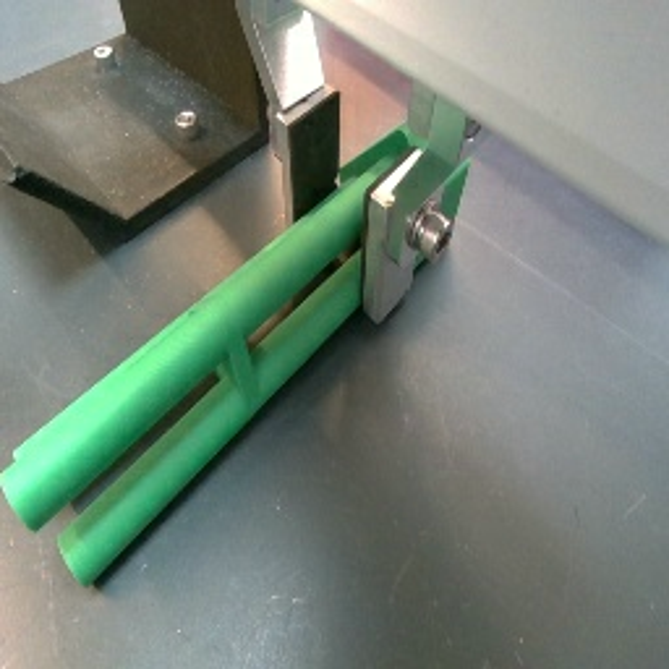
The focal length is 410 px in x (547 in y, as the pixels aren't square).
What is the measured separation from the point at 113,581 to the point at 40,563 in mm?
20

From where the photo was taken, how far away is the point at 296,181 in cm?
14.5

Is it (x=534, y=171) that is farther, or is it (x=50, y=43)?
(x=50, y=43)

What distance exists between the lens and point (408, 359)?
137mm

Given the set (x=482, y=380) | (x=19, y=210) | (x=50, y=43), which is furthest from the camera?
(x=50, y=43)

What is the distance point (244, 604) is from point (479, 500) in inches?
2.62

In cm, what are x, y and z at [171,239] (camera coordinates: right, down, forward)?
(-6.3, -2.9, 16.4)

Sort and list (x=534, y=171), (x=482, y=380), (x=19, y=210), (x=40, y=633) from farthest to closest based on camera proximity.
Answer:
(x=534, y=171) → (x=19, y=210) → (x=482, y=380) → (x=40, y=633)

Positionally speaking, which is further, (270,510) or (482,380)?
(482,380)

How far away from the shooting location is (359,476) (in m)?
0.117

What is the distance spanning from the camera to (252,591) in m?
0.101

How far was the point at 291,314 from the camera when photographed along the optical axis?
0.137 metres

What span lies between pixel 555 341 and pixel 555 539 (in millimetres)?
55

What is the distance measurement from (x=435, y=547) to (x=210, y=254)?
11.2cm

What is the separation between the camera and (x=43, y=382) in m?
0.130

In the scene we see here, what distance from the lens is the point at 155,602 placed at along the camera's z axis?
0.100m

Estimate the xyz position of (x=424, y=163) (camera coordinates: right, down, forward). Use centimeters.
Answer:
(3.0, -4.0, 12.5)

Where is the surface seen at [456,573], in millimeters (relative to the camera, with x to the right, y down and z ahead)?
(33, 46, 104)

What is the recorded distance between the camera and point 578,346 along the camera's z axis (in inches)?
5.59

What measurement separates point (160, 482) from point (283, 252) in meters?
0.060

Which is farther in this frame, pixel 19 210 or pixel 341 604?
pixel 19 210

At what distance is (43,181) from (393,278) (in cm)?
11.6

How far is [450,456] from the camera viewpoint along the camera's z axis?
0.396 feet
